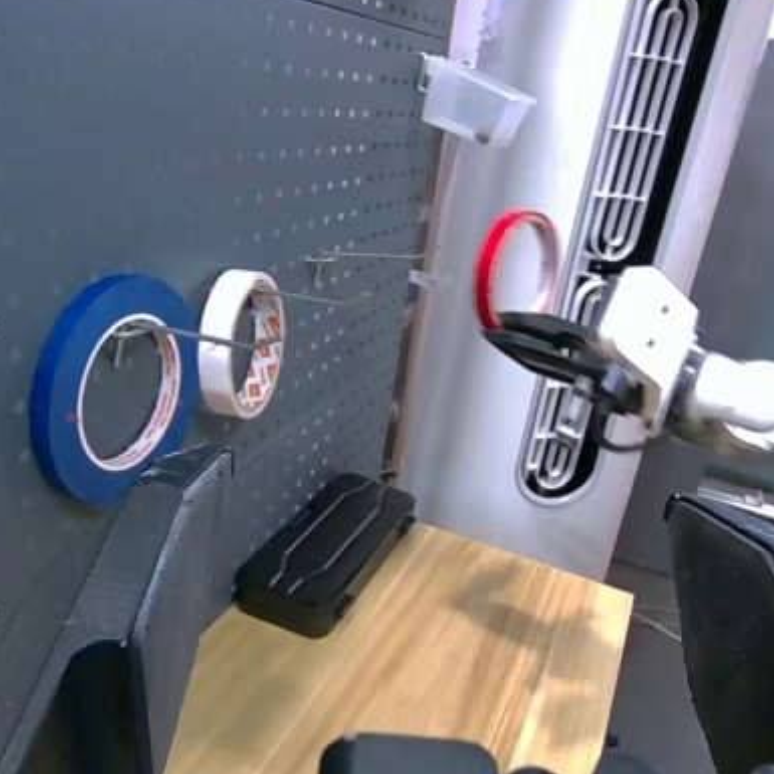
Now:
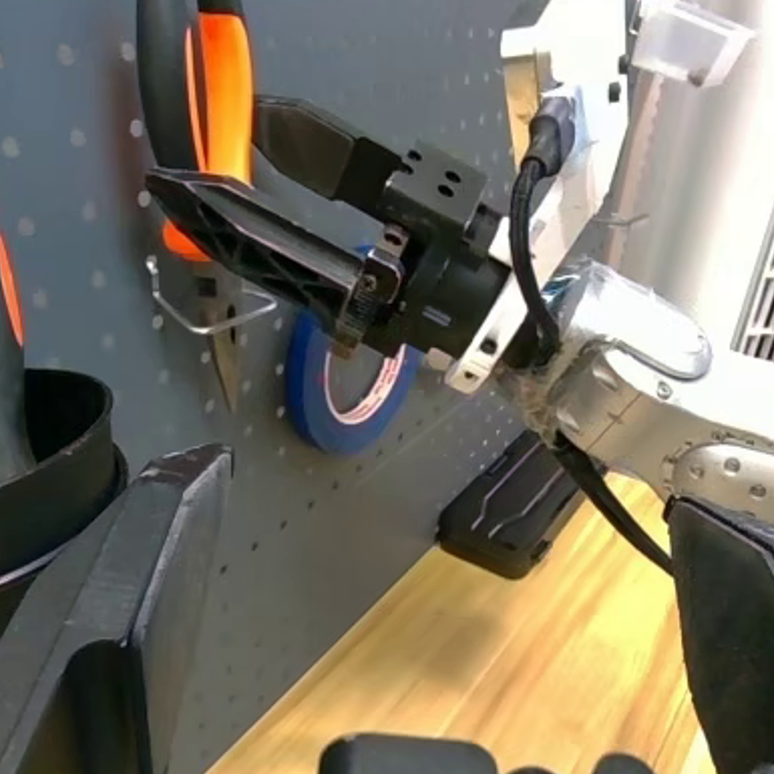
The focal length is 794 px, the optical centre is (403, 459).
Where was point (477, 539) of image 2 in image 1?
[276, 597]
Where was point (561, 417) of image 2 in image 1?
moved
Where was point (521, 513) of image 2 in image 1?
[323, 568]
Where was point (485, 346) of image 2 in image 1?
moved
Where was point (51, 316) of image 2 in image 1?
out of view
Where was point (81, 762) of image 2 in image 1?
on the gripper
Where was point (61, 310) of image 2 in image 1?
out of view
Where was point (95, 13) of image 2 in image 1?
out of view
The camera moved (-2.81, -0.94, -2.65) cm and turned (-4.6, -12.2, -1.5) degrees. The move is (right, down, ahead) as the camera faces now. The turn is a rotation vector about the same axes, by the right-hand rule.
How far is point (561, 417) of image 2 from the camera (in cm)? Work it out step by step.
Same point in image 1: it moved, so can't triangulate
Estimated depth ≈ 29.1 cm
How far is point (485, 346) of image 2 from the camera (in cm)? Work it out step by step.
Same point in image 1: it moved, so can't triangulate
Estimated depth ≈ 26.9 cm
